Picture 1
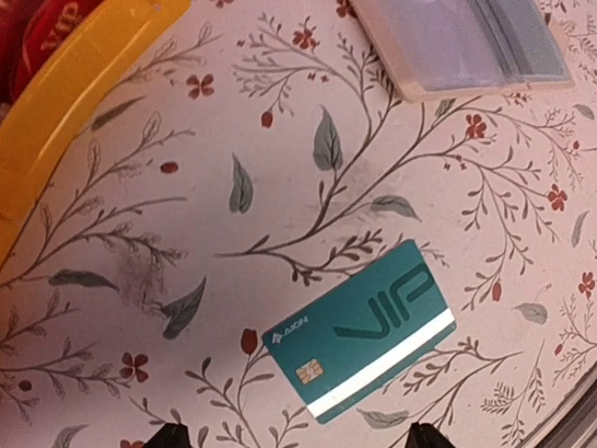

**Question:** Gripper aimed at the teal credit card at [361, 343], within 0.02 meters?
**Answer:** no

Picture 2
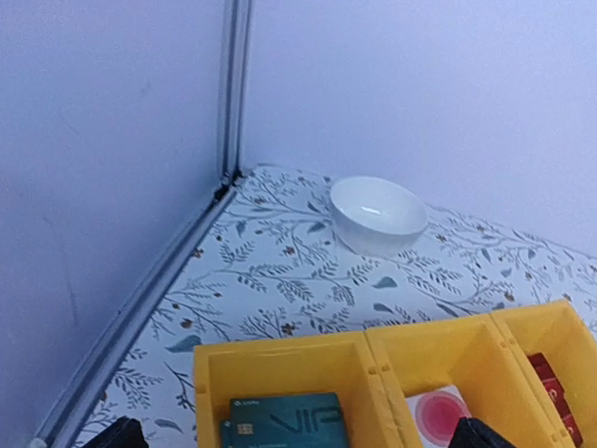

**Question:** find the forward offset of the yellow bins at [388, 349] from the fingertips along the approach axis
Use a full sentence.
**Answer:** Ignoring sideways offset, the yellow bins at [388, 349] are ahead of the fingertips along the tool axis by 0.150 meters.

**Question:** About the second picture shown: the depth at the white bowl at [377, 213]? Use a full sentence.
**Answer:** The camera is separated from the white bowl at [377, 213] by 0.463 meters.

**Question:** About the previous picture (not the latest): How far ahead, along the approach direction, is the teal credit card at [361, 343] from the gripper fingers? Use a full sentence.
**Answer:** Projected onto the approach axis, the distance from the fingertips to the teal credit card at [361, 343] comes to 0.073 meters.

